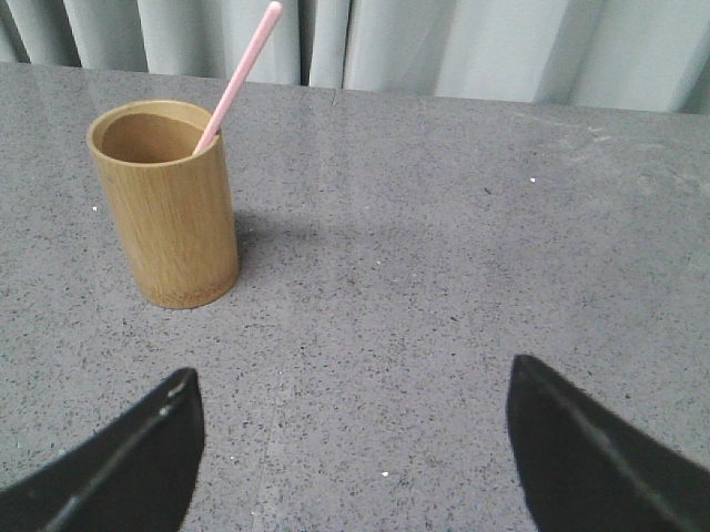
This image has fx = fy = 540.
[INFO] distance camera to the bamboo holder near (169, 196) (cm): 33.2
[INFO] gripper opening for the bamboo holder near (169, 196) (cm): 7.6
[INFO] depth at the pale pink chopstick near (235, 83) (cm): 32.3
